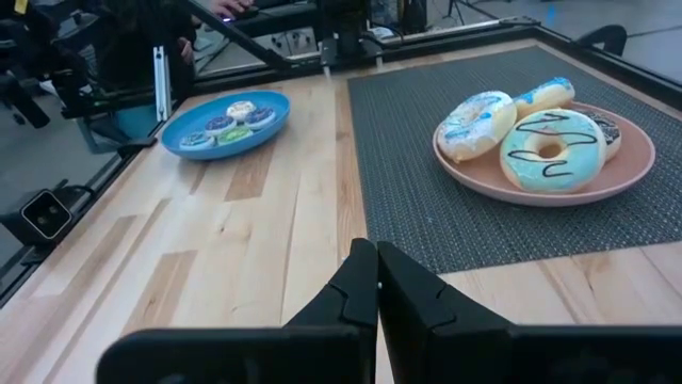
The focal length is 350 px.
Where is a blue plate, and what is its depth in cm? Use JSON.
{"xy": [190, 123], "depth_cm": 56.9}
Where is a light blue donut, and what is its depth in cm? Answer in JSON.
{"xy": [555, 175], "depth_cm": 28.7}
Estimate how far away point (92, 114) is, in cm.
74.7
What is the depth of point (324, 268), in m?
0.29
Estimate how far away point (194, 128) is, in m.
0.56
